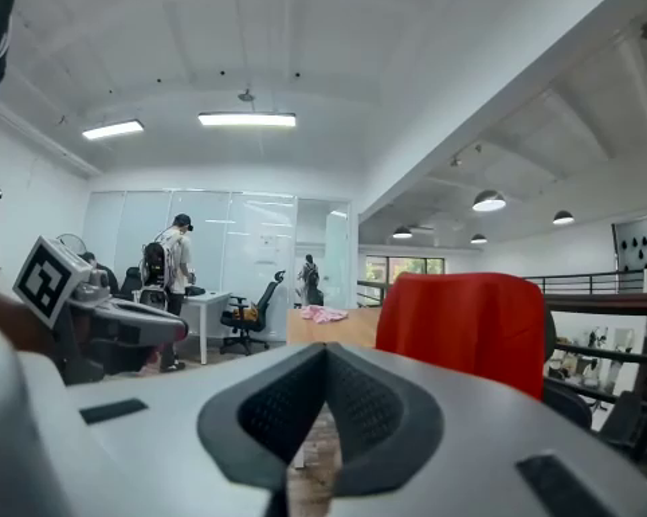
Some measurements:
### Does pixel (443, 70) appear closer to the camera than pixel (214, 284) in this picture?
Yes

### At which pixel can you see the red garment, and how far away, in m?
(470, 329), 0.21 metres

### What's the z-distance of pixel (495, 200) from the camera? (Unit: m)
2.43

